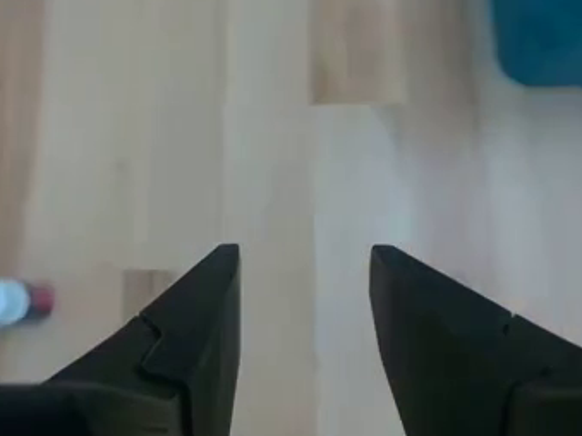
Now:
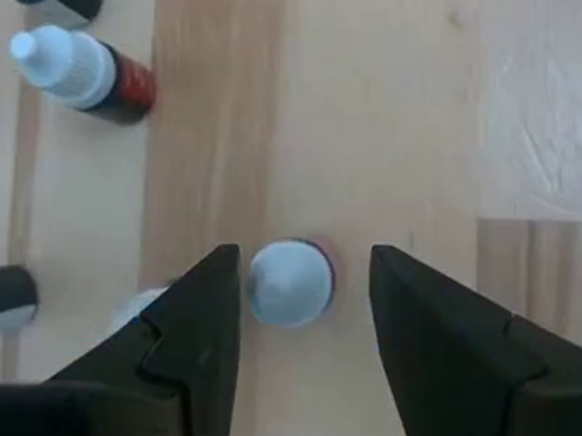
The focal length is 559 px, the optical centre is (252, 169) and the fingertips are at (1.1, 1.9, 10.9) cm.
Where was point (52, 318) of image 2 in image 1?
out of view
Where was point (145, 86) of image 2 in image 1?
out of view
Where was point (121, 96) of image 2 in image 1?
out of view
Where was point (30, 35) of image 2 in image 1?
out of view
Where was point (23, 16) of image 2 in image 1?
out of view
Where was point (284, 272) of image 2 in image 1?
[0, 298]
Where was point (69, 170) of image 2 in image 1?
out of view
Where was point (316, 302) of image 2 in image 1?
[13, 316]
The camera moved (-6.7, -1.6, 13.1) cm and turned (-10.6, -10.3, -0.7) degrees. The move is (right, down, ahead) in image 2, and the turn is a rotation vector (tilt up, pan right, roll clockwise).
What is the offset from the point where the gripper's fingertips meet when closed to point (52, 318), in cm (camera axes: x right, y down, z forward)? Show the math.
Same point in image 1: out of view, so can't triangulate
Depth by eye ≈ 16.5 cm
Right of the camera = (x - centre x) · depth / focal length = (52 - 252) · 16.5 / 559 = -5.9 cm
Down from the camera = (y - centre y) · depth / focal length = (318 - 169) · 16.5 / 559 = 4.4 cm
From the fingertips = (right, down, depth) - fingertips = (-5.9, 4.4, 16.5) - (1.1, 1.9, 10.9) = (-7.0, 2.5, 5.6) cm
Between the fingers? no
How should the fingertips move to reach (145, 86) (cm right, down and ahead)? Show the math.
Same point in image 1: out of view, so can't triangulate
Depth by eye ≈ 15.6 cm
Right of the camera = (x - centre x) · depth / focal length = (145 - 252) · 15.6 / 559 = -3.0 cm
Down from the camera = (y - centre y) · depth / focal length = (86 - 169) · 15.6 / 559 = -2.3 cm
From the fingertips = (right, down, depth) - fingertips = (-3.0, -2.3, 15.6) - (1.1, 1.9, 10.9) = (-4.1, -4.2, 4.7) cm
Between the fingers? no
